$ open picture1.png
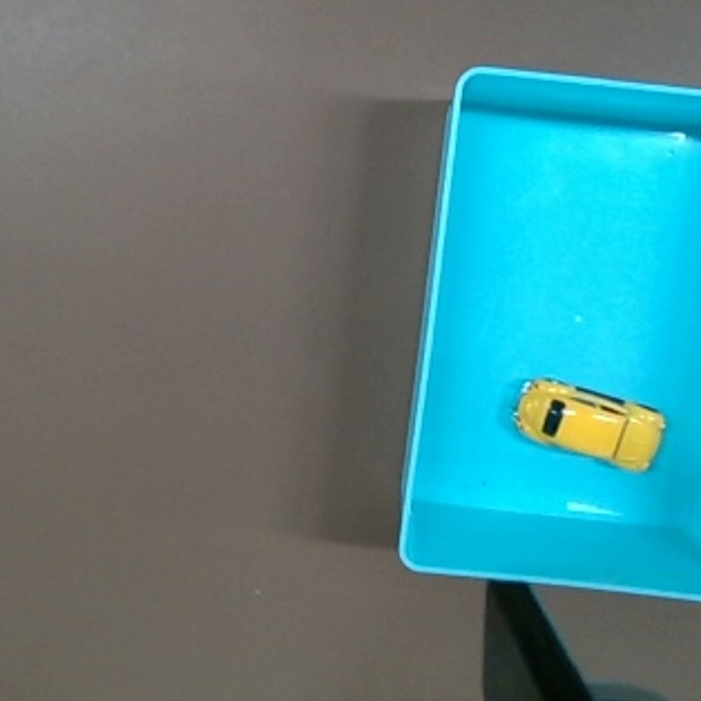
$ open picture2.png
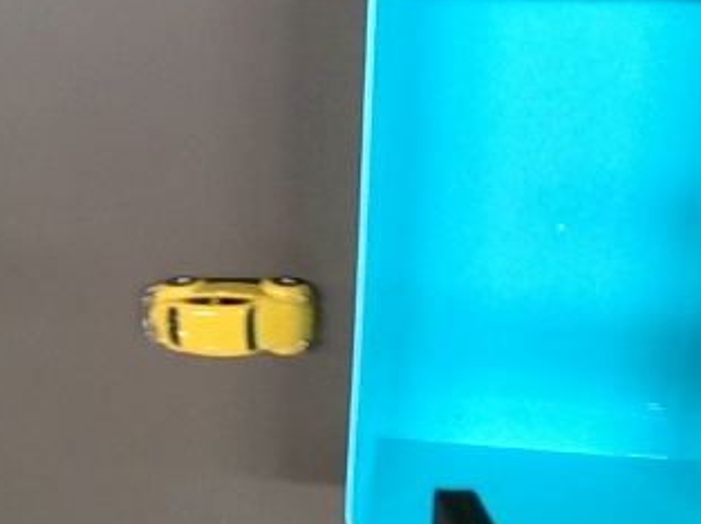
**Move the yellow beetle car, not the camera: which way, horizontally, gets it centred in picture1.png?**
left

